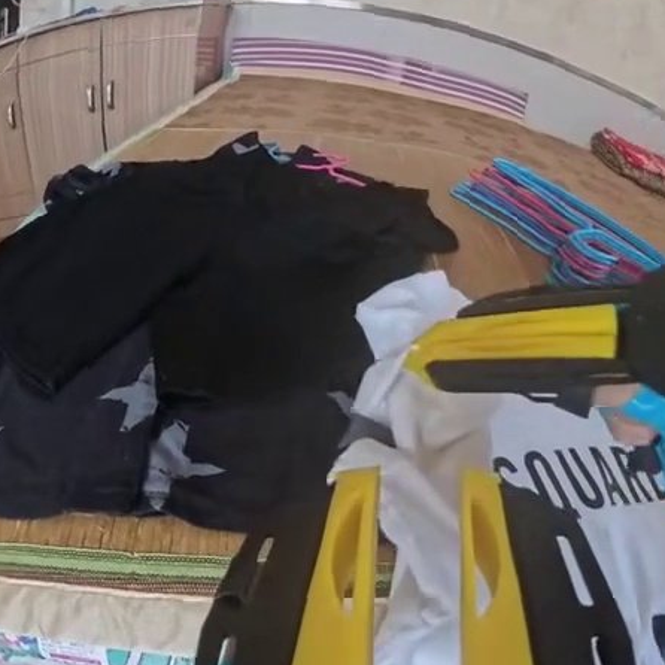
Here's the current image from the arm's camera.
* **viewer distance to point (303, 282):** 42.3 cm.
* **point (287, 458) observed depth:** 27.6 cm.
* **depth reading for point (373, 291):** 42.4 cm.
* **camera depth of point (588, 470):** 27.8 cm.
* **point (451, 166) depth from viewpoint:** 90.2 cm.
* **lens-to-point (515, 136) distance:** 143.4 cm.
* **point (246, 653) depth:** 6.0 cm.
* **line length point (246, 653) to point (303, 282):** 37.8 cm.
